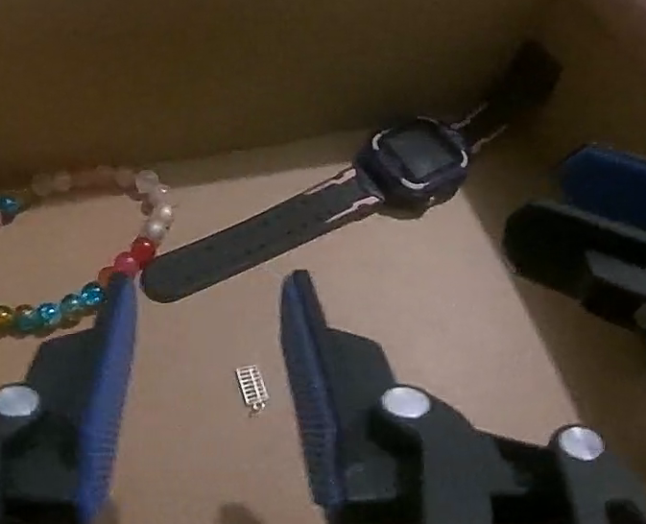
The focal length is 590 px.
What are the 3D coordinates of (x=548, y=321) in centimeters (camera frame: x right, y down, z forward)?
(9.9, 2.9, 24.7)

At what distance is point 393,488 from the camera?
2.97 inches

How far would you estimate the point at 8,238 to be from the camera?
0.214m

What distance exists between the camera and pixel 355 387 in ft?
0.302

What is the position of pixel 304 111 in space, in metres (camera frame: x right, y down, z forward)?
(-0.007, -0.066, 0.256)

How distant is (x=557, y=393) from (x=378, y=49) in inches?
6.41

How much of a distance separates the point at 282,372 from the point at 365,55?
0.133m

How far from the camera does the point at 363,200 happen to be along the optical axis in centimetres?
25.7

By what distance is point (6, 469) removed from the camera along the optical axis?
6.5 cm

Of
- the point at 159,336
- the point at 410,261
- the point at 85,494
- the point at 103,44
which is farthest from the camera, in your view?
the point at 410,261

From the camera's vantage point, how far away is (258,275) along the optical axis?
23.3 centimetres

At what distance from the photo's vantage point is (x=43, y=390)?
81 mm

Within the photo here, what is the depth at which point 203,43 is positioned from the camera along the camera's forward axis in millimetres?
205

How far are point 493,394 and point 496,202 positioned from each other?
0.096 m

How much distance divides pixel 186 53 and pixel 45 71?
0.053m

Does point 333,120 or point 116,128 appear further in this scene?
point 333,120

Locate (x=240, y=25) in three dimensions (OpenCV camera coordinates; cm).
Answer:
(-2.9, -8.7, 20.4)

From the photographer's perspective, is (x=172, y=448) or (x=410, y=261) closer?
(x=172, y=448)

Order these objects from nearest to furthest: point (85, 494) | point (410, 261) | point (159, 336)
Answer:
point (85, 494) → point (159, 336) → point (410, 261)

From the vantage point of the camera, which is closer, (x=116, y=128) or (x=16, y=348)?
(x=16, y=348)

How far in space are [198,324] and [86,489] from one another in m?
0.150

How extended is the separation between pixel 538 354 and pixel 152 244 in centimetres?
16.5

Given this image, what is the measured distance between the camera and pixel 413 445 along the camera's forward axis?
80 millimetres
